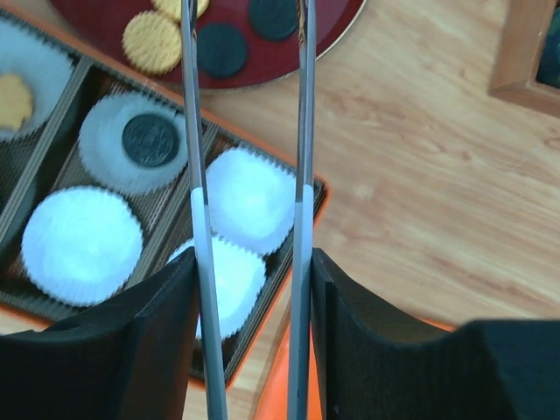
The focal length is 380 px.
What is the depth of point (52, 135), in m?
0.27
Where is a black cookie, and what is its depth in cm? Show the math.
Location: (220, 41)
Edges: (222, 23), (222, 78)
Size in pixels = 78 - 23 = 55 px
Actual size ≈ 4.6 cm
Depth = focal length × actual size / size in pixels = 380 × 4.6 / 55 = 31.8 cm
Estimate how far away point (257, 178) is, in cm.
33.7
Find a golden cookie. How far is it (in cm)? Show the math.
Location: (4, 104)
Edges: (3, 75), (3, 128)
Size in pixels = 128 - 75 = 53 px
Actual size ≈ 4.1 cm
Depth = focal length × actual size / size in pixels = 380 × 4.1 / 53 = 29.4 cm
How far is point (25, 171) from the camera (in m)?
0.27
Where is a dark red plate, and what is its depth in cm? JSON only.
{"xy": [100, 17], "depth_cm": 30.9}
